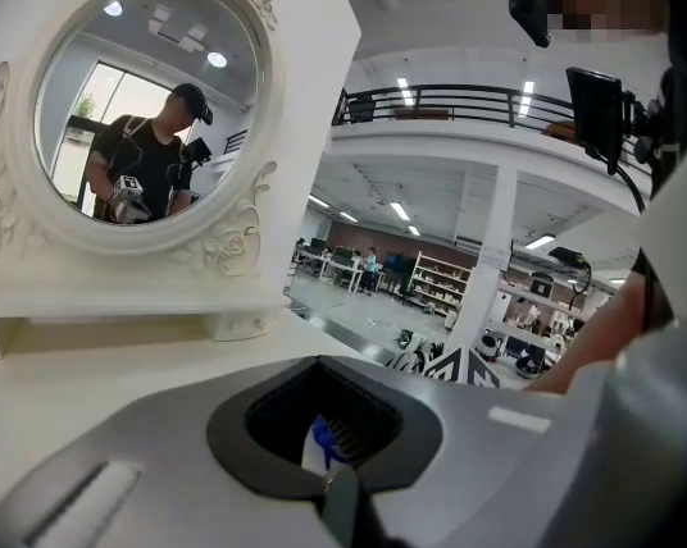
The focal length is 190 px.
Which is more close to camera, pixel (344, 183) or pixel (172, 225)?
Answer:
It looks like pixel (172, 225) is nearer.
